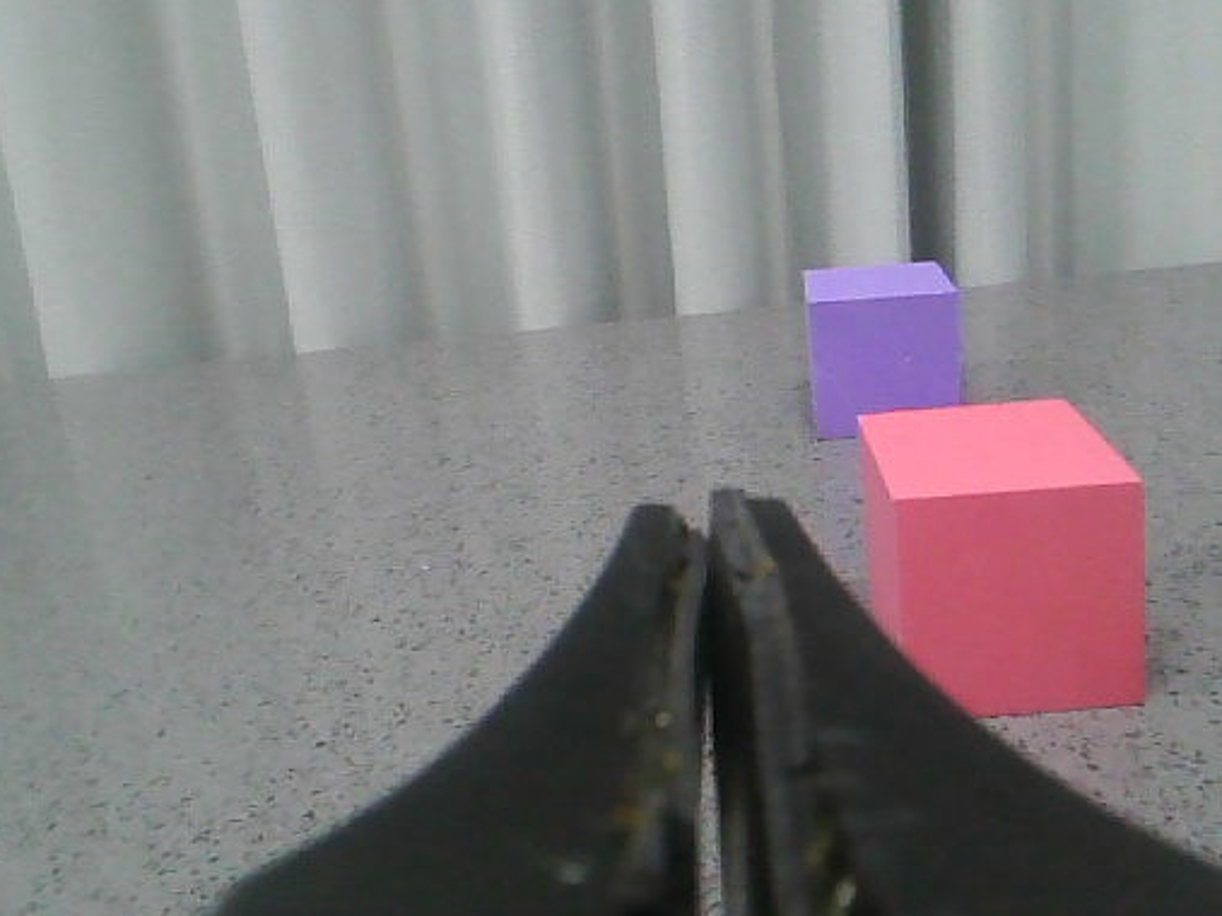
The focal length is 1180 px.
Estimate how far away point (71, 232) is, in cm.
68.2
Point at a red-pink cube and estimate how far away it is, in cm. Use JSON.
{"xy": [1003, 507], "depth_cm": 28.3}
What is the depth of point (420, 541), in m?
0.430
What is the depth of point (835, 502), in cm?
43.0
